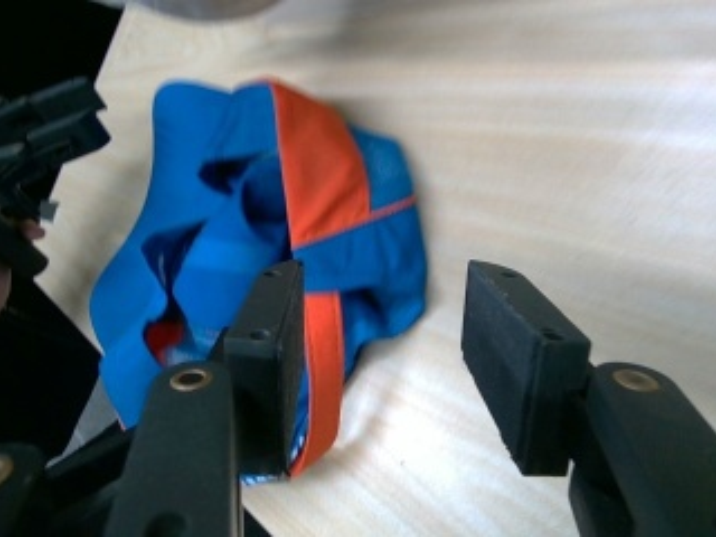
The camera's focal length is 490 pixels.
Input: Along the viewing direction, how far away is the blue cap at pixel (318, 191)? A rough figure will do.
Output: About 189 millimeters.
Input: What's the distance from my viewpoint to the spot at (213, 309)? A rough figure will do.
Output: Depth: 221 millimeters.
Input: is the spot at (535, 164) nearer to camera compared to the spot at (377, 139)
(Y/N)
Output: Y
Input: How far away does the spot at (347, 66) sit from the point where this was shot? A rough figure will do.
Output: Depth: 252 millimeters.
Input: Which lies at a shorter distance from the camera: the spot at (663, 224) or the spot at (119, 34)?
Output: The spot at (663, 224) is closer.
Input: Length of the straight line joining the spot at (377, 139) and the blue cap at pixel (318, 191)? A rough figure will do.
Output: I'd say 39 millimeters.
